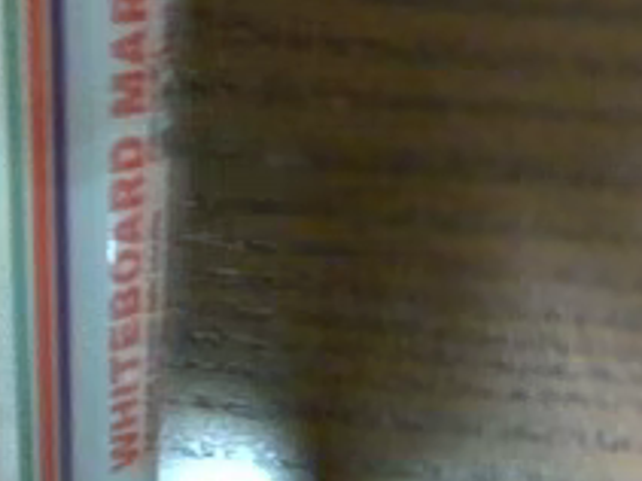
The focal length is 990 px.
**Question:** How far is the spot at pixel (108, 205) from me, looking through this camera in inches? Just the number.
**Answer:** 2.5

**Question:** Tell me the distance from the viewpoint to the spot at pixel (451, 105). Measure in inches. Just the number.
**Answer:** 3.2

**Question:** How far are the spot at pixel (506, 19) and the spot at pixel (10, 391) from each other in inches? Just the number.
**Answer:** 1.8

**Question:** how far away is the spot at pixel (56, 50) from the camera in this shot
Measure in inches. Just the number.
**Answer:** 2.3

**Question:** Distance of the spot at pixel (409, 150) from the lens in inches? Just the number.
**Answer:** 3.2

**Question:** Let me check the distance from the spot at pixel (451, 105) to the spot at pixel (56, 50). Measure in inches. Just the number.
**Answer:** 1.4

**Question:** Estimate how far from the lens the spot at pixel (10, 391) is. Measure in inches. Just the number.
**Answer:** 2.6

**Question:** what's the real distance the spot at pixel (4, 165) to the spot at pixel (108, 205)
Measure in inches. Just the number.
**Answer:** 0.3

